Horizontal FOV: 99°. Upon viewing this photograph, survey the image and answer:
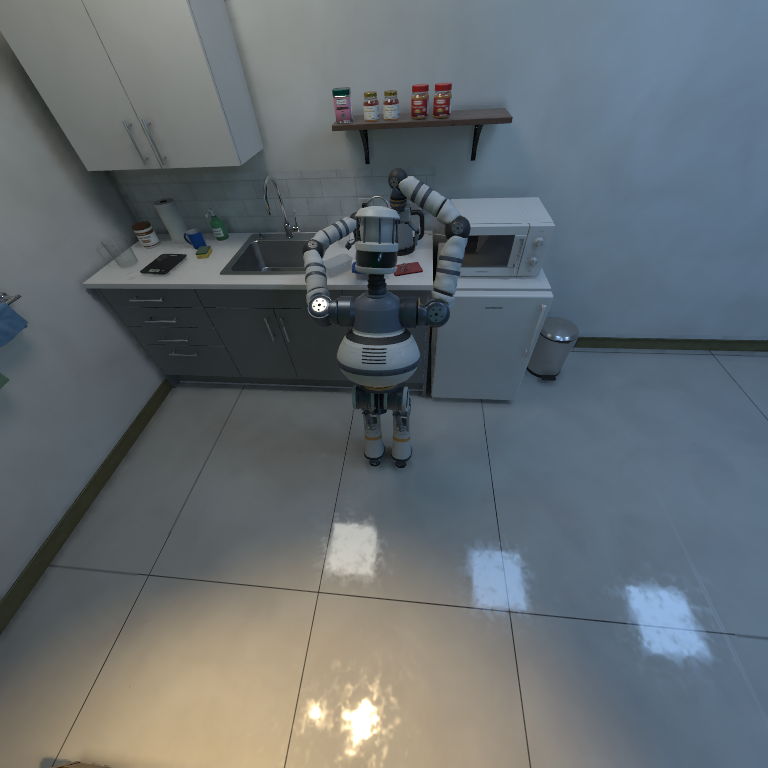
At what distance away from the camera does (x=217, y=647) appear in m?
1.42

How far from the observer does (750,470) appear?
1827 mm

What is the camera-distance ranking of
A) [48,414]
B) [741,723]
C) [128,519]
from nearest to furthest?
[741,723] → [48,414] → [128,519]

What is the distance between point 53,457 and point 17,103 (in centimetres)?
167.4

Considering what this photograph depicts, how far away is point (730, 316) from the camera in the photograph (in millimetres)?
2253

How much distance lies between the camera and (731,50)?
1.36 metres

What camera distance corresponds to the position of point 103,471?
1959mm

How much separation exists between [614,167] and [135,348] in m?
3.00

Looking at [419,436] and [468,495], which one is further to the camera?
[419,436]

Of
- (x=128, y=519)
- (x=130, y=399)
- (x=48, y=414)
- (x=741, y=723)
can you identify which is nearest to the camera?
(x=741, y=723)

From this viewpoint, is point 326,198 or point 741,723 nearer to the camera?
point 741,723

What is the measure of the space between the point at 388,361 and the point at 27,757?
2010 millimetres

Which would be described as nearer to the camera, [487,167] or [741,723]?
[741,723]

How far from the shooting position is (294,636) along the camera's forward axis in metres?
1.43

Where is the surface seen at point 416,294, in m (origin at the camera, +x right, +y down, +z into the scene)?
(0.168, -0.462, 1.692)

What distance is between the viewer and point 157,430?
2.23 metres

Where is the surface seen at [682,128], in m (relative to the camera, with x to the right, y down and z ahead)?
(1.417, -1.213, 1.555)

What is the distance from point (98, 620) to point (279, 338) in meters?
1.61

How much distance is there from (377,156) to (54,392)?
209.0 centimetres

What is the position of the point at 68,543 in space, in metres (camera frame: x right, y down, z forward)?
(-1.688, 0.853, 1.752)

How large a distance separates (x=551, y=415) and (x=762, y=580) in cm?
113.3

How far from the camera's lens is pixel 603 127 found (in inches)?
62.18

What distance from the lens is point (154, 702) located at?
1.31m
